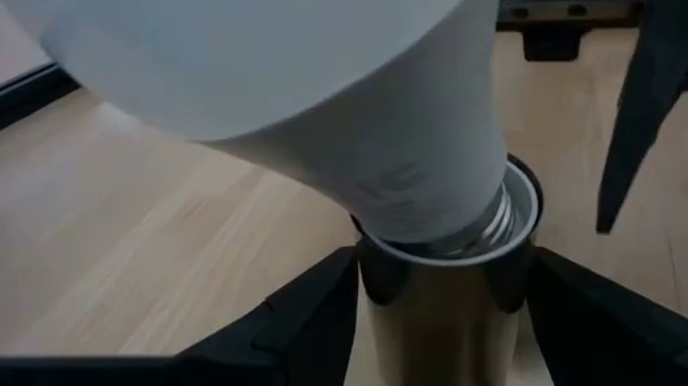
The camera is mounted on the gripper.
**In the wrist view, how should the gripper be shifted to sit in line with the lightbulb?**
2.0 centimeters to the left; 5.3 centimeters up

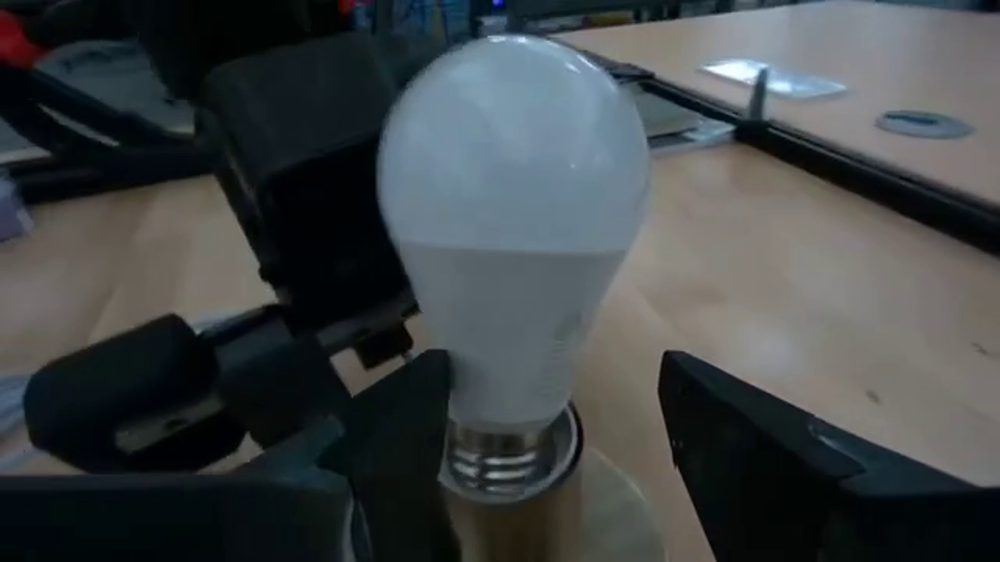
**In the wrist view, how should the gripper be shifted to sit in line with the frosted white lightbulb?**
0.9 centimeters to the left; 4.7 centimeters up

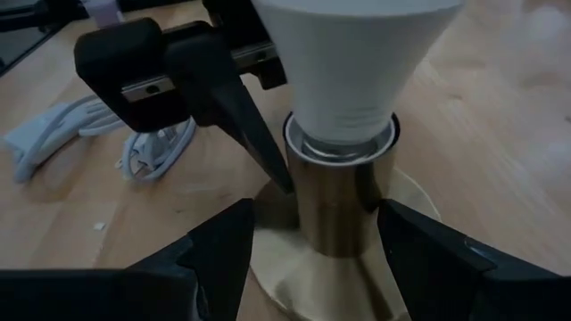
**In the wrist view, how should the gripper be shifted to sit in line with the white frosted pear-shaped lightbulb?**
0.2 centimeters to the right; 5.8 centimeters up

